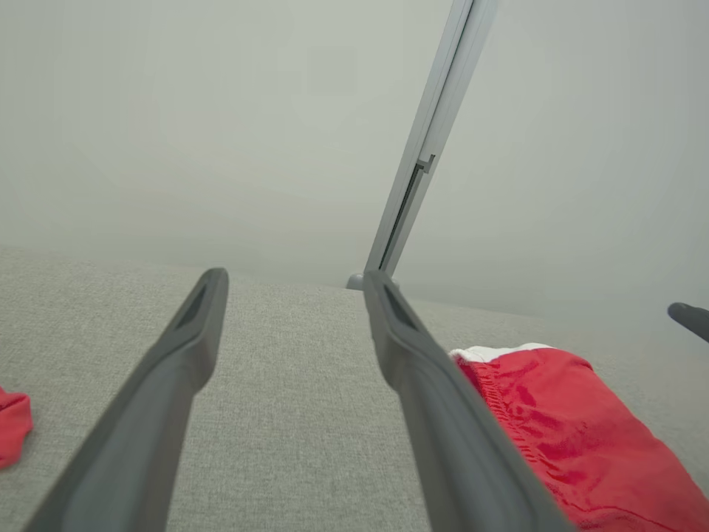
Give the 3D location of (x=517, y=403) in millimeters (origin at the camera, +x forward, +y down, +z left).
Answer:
(280, 100, -117)

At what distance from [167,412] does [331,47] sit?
0.62m

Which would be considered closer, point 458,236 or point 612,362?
point 612,362

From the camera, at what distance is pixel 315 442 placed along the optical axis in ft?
0.78

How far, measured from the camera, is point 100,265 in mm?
356

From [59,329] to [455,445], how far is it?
314 mm

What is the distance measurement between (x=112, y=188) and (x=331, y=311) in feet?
1.61

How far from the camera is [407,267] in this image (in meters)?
0.78

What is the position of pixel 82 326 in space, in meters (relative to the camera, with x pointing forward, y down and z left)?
(0.265, 0.049, 0.217)

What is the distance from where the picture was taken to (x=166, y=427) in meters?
0.06

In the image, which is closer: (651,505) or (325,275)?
(651,505)

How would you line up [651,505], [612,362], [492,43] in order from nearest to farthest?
[651,505]
[612,362]
[492,43]

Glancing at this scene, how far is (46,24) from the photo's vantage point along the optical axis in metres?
0.46

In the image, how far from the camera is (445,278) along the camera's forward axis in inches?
31.91

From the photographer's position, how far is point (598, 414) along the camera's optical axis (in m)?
0.28

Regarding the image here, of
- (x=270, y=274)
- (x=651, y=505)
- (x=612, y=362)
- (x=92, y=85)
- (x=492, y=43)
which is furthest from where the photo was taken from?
(x=270, y=274)

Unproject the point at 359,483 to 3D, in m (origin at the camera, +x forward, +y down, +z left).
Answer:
(0.224, 0.132, -0.003)

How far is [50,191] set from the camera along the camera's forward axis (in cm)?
57.5

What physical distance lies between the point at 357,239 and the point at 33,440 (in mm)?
598

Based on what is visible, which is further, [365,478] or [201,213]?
[201,213]

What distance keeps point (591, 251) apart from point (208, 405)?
0.86 m

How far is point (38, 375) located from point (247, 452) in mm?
150

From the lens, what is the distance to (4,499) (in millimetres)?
155
